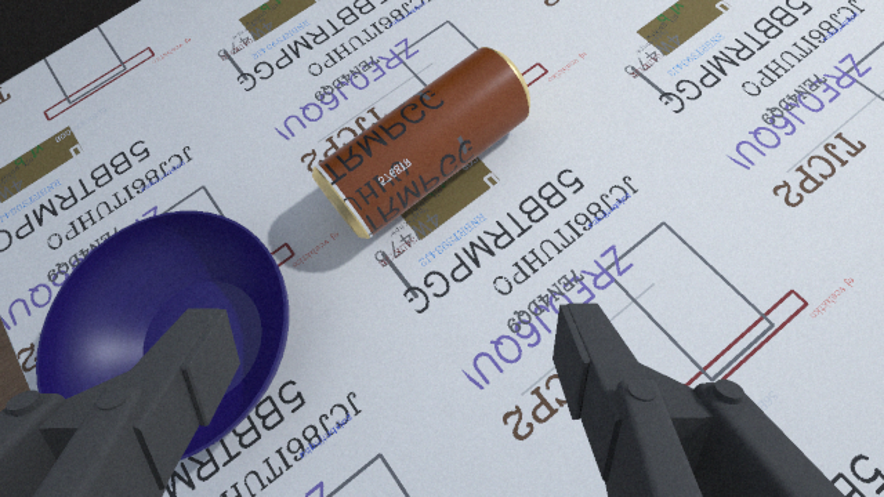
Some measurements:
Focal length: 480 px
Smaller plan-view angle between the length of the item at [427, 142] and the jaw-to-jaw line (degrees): 38
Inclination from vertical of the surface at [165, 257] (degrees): 43
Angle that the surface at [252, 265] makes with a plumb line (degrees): 44
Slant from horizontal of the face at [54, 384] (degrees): 72
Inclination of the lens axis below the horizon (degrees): 69
